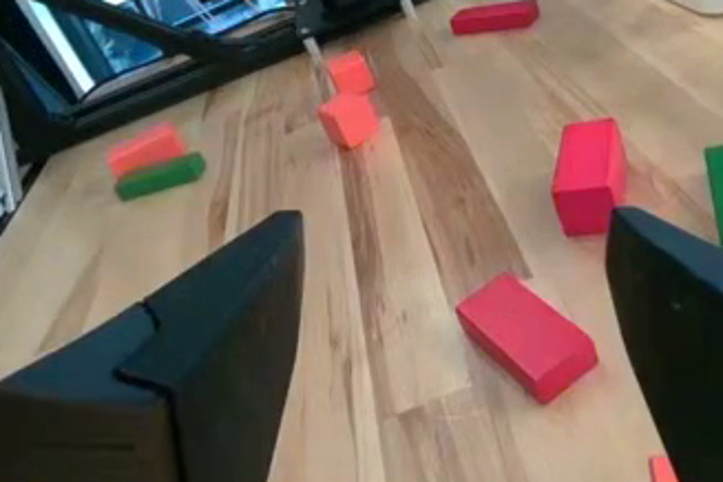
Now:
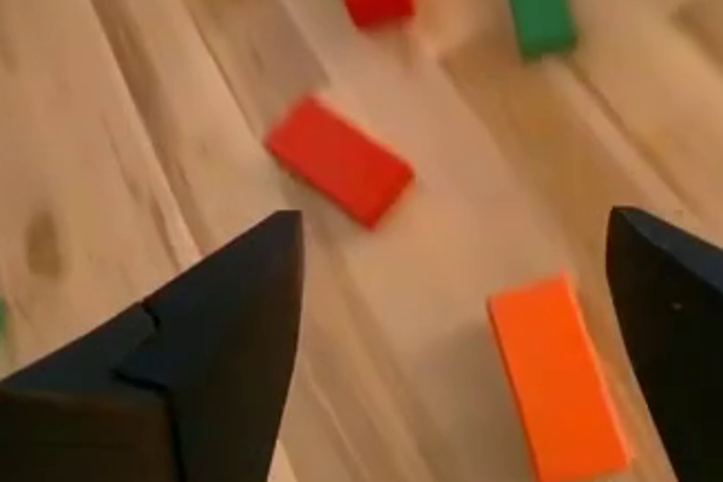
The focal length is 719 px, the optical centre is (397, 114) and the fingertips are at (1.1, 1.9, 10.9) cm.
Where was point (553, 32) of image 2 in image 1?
out of view
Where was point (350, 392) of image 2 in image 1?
out of view
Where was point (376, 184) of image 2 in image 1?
[555, 352]
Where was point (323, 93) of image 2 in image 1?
[521, 279]
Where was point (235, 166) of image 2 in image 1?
[427, 332]
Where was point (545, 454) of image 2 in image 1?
out of view
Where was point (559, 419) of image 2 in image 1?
out of view
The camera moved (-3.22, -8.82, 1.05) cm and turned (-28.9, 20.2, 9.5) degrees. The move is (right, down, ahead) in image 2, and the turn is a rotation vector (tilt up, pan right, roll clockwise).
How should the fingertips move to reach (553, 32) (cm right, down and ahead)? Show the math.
Same point in image 1: out of view, so can't triangulate
Depth ≈ 30.2 cm
Right of the camera = (x − centre x) × depth / focal length = (553 − 397) × 30.2 / 719 = 6.6 cm
Down from the camera = (y − centre y) × depth / focal length = (32 − 114) × 30.2 / 719 = -3.4 cm
From the fingertips = (right, down, depth) − fingertips = (6.6, -3.4, 30.2) − (1.1, 1.9, 10.9) = (5.5, -5.3, 19.3) cm
Is that point where the fingertips would close? no
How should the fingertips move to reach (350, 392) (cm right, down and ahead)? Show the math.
Same point in image 1: out of view, so can't triangulate
Depth ≈ 27.4 cm
Right of the camera = (x − centre x) × depth / focal length = (350 − 397) × 27.4 / 719 = -1.8 cm
Down from the camera = (y − centre y) × depth / focal length = (392 − 114) × 27.4 / 719 = 10.6 cm
From the fingertips = (right, down, depth) − fingertips = (-1.8, 10.6, 27.4) − (1.1, 1.9, 10.9) = (-2.9, 8.7, 16.5) cm
Is that point where the fingertips would close? no
